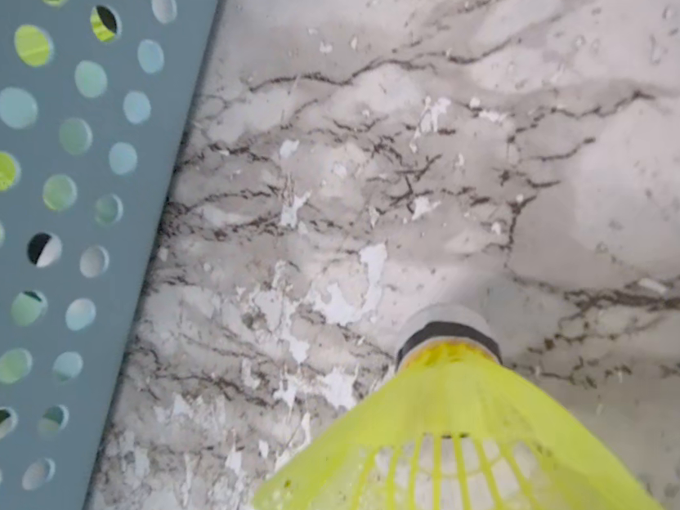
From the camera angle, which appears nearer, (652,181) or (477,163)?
(652,181)

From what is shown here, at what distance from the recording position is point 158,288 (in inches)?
7.64

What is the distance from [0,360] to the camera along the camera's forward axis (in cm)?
15.4

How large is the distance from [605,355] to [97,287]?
5.71 inches

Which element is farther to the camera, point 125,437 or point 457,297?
point 125,437

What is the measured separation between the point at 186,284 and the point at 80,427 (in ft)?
0.167

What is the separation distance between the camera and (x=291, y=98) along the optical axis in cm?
18.5

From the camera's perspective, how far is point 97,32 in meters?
0.164

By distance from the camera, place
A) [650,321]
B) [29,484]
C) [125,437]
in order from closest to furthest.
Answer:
[650,321], [29,484], [125,437]

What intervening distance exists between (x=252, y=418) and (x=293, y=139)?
81mm

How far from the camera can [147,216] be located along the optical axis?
0.622 ft

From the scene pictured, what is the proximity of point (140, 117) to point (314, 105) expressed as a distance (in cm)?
5.1

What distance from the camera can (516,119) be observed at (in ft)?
0.486

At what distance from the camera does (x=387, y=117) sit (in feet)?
0.547

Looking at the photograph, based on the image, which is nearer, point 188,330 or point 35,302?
point 35,302

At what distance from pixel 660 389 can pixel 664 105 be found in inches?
2.58

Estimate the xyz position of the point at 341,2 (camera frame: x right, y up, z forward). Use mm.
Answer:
(2, 73, 183)

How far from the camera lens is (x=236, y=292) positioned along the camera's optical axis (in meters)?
0.179

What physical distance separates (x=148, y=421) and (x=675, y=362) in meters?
0.157

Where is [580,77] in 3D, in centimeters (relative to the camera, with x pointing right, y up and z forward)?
(6.4, 4.3, 14.2)

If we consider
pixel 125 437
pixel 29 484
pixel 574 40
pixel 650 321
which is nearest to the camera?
pixel 650 321

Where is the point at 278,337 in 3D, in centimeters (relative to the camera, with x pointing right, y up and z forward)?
(-1.7, -2.4, 16.9)

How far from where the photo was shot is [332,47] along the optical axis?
0.181 meters
